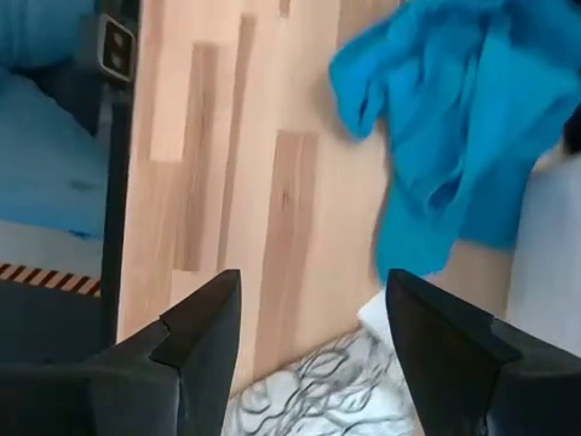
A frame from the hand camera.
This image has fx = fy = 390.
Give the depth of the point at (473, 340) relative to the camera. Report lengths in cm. Its depth is about 6.7 cm.
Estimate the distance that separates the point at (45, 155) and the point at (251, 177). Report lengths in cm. Estimated: 49.1 cm.
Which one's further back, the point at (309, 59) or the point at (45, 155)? The point at (45, 155).
